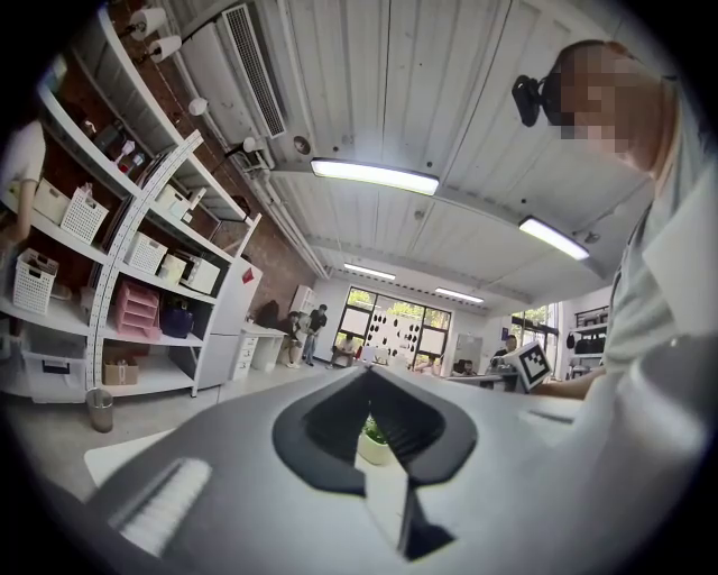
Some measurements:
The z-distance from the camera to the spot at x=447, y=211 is 7 ft.
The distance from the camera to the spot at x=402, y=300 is 17 ft.
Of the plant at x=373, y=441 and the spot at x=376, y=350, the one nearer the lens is the plant at x=373, y=441.
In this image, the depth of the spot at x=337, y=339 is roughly 16 ft.
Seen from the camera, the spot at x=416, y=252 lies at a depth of 10 ft.
